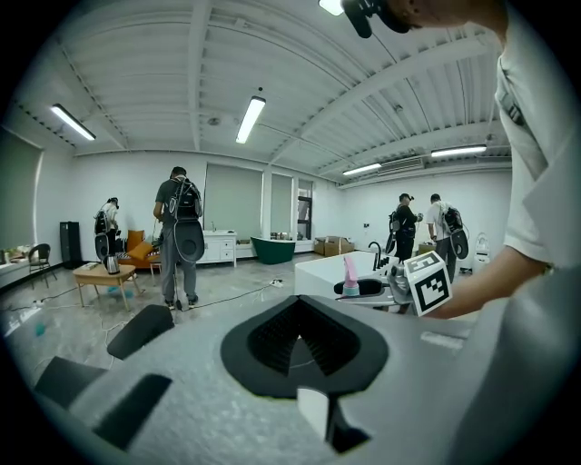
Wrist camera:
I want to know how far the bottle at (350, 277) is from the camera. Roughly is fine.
I'd say 23cm.
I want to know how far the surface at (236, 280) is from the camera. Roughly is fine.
I'd say 232cm.
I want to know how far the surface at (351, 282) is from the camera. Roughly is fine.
I'd say 23cm.
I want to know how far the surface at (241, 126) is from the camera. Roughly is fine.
I'd say 182cm.
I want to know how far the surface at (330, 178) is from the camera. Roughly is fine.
I'd say 471cm.
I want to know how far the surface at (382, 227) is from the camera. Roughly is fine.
I'd say 412cm.
